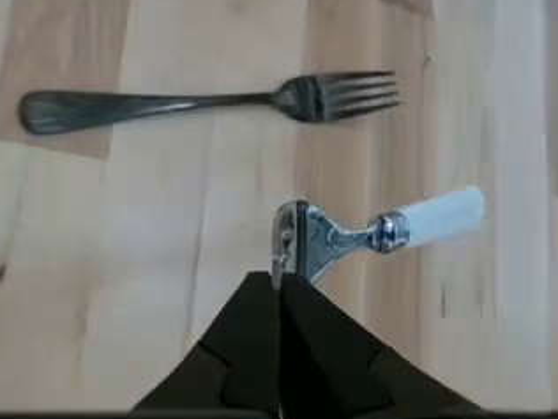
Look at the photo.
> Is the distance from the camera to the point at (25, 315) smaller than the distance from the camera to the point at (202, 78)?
Yes
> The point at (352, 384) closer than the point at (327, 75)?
Yes
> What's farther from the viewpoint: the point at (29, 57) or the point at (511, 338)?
The point at (511, 338)
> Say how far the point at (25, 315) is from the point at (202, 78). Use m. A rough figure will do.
0.12 metres
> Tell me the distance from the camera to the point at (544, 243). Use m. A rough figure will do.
0.35 metres
